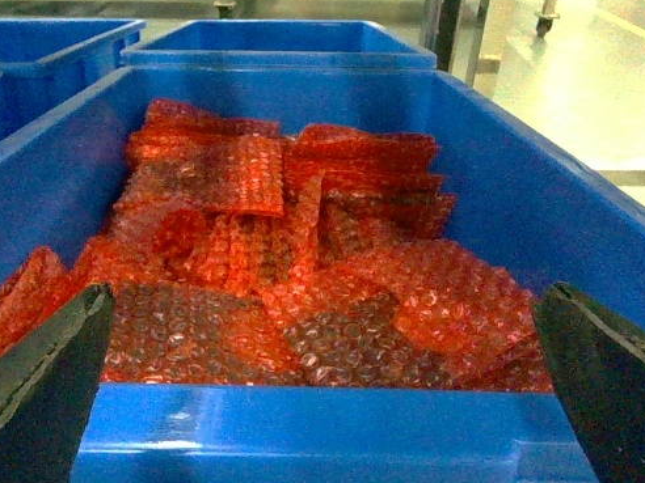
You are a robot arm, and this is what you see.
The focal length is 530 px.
Cam view up-or-down from the tool axis for the long blue crate at pixel column 390, row 431 - down
the long blue crate at pixel column 390, row 431 horizontal side vs hand - right
